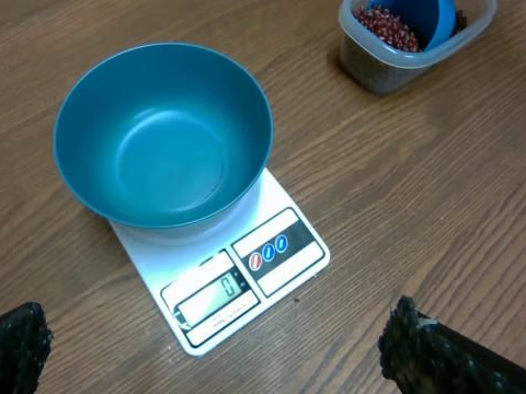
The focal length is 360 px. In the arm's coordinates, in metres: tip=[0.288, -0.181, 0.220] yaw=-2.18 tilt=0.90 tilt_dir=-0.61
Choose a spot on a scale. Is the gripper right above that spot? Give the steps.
Scale: at (223, 264)
Where the gripper would land: (219, 354)
Offset right in the image: about 0.002 m
Offset up in the image: about 0.072 m
Image right, in the arm's axes = (cos(yaw), sin(yaw)) = (cos(-2.18), sin(-2.18)) = (-0.572, -0.820)
Image up, in the arm's axes = (-sin(yaw), cos(yaw)) = (0.820, -0.572)
Move = offset right * image right + offset up * image up = 0.002 * (-0.572, -0.820) + 0.072 * (0.820, -0.572) = (0.058, -0.043) m
Target = tip + move = (0.288, -0.181) + (0.058, -0.043) = (0.346, -0.224) m
Distance to move = sqrt(0.058^2 + (-0.043)^2) = 0.072 m
Lined up (within 0.02 m)? 0.072 >= 0.02, so no
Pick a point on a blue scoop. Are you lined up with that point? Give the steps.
Blue scoop: at (436, 26)
Where the gripper would land: (219, 354)
Offset right in the image: about 0.217 m
Offset up in the image: about 0.302 m
Image right, in the arm's axes = (cos(yaw), sin(yaw)) = (cos(-2.18), sin(-2.18)) = (-0.572, -0.820)
Image up, in the arm's axes = (-sin(yaw), cos(yaw)) = (0.820, -0.572)
Move = offset right * image right + offset up * image up = 0.217 * (-0.572, -0.820) + 0.302 * (0.820, -0.572) = (0.124, -0.351) m
Target = tip + move = (0.288, -0.181) + (0.124, -0.351) = (0.412, -0.532) m
Distance to move = sqrt(0.124^2 + (-0.351)^2) = 0.372 m
Lined up (within 0.02 m)? 0.372 >= 0.02, so no
